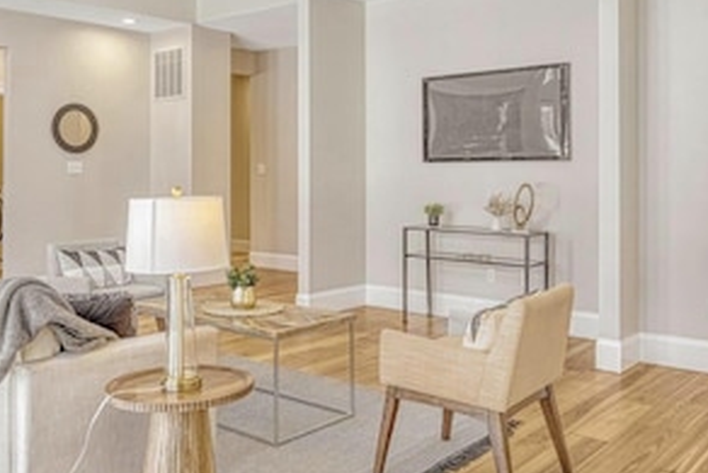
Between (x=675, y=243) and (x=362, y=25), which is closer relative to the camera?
(x=675, y=243)

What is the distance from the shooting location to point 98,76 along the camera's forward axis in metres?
7.15

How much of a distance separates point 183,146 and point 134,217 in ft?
17.6

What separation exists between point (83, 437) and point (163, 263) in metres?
0.74

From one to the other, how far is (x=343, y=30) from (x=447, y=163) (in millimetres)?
1457

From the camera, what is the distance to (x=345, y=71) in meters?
6.32

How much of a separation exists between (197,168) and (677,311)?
177 inches

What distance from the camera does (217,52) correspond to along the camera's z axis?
7412 millimetres

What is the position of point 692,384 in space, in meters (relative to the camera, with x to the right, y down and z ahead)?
(1.90, 0.82, 4.32)

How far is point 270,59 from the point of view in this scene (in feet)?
29.3

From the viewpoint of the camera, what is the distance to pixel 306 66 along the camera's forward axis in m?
6.00

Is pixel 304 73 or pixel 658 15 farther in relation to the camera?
pixel 304 73

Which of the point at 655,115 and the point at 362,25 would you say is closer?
the point at 655,115

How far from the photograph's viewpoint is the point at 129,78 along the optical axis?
24.2 feet

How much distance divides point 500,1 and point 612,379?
9.69ft

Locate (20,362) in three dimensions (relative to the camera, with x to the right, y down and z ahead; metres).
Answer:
(-1.01, 0.38, 2.24)

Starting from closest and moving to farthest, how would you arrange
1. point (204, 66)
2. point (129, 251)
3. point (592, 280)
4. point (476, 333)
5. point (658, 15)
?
point (129, 251), point (476, 333), point (658, 15), point (592, 280), point (204, 66)

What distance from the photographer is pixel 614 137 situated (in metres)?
4.51

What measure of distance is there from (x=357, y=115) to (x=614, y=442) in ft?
12.6

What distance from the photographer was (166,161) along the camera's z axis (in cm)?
746

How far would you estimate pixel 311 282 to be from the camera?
6.20 metres

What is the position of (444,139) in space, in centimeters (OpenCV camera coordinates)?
(73, -80, 604)

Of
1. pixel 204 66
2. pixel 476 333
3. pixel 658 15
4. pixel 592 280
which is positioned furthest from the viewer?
pixel 204 66
